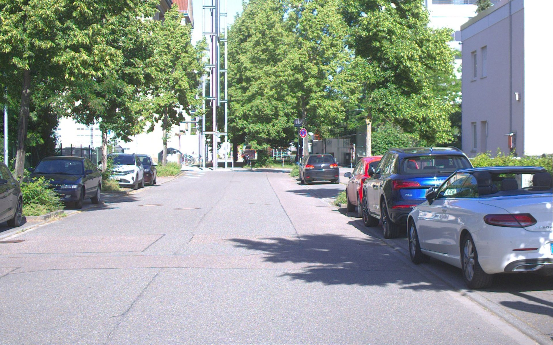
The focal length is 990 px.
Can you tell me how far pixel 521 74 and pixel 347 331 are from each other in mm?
35953

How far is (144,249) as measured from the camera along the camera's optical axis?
53.0 feet

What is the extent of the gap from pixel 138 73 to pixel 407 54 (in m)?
13.7

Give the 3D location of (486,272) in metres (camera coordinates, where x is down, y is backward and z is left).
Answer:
(1.15, -11.01, -2.37)

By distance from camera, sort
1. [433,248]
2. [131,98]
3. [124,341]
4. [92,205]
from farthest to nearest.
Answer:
[131,98]
[92,205]
[433,248]
[124,341]

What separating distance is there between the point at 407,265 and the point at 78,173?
15600 millimetres

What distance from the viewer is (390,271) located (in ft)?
43.9

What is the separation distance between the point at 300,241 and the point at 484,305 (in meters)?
7.80

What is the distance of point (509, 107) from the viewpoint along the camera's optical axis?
1774 inches

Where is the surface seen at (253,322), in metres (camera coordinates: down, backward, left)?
(1.43, -9.22, 0.19)

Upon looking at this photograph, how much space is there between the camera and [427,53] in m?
28.3

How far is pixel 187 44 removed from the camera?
60.6 metres

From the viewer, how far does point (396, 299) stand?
10.9 metres

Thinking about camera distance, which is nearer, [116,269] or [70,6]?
[116,269]

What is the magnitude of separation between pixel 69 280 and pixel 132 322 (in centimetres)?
359

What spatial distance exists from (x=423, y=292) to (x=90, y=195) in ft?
57.4

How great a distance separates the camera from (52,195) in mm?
23685

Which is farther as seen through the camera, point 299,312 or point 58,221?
point 58,221

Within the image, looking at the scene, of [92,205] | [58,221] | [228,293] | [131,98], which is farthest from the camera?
[131,98]

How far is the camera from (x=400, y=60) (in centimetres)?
2851

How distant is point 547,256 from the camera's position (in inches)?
405

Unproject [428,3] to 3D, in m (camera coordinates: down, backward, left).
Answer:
(-4.96, -29.64, -4.61)

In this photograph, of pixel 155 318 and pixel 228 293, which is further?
pixel 228 293
